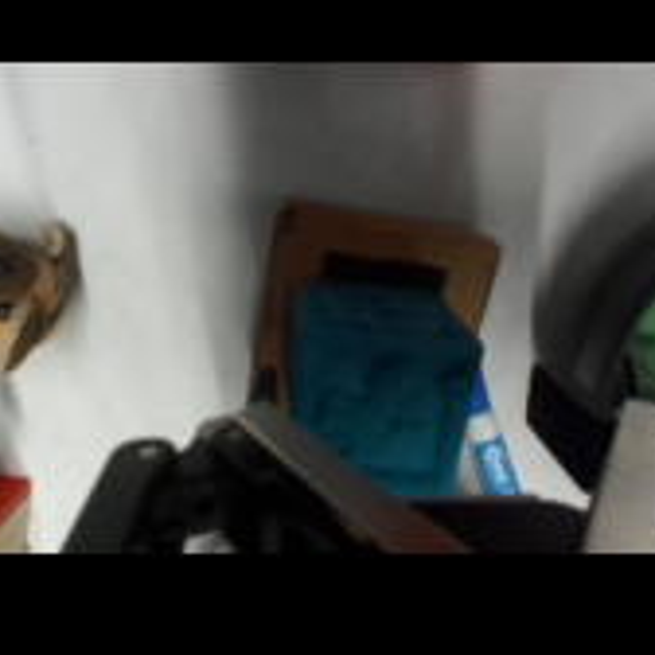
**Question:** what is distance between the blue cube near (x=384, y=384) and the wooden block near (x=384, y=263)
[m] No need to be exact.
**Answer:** I'd say 0.06 m.

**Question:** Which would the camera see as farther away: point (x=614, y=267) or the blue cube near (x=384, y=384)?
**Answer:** Point (x=614, y=267) is further away.

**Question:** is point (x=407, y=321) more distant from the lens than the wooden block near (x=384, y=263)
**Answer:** No.

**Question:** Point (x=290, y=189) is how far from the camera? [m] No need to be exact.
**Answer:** It's 0.21 m away.

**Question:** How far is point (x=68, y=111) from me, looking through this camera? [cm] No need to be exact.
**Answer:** Around 19 cm.

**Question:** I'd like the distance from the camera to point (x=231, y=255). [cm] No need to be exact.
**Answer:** Somewhere near 22 cm.

